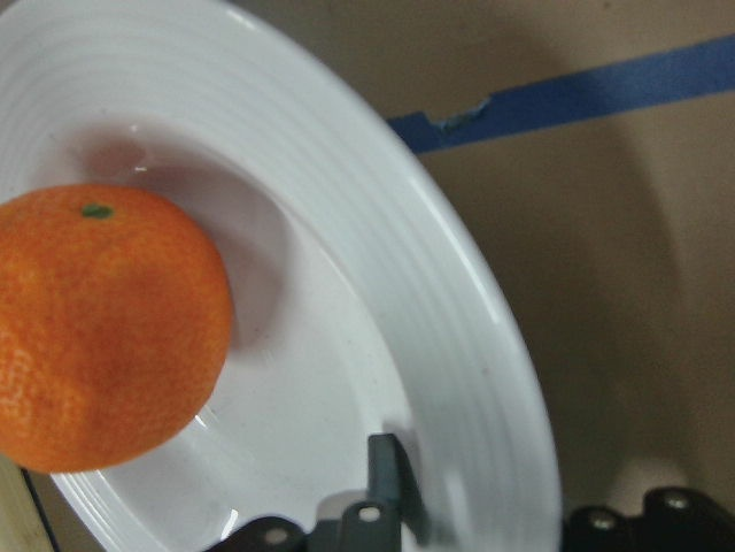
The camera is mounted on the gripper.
- Is it the spot at pixel x=374, y=396 or the spot at pixel x=71, y=361 that's closer to the camera?
- the spot at pixel x=71, y=361
- How long would a straight line from the spot at pixel x=194, y=523 to the spot at pixel x=464, y=100 be? Spell it out.
- eighteen centimetres
- depth of the spot at pixel x=693, y=337
Spell it out.
- twelve centimetres
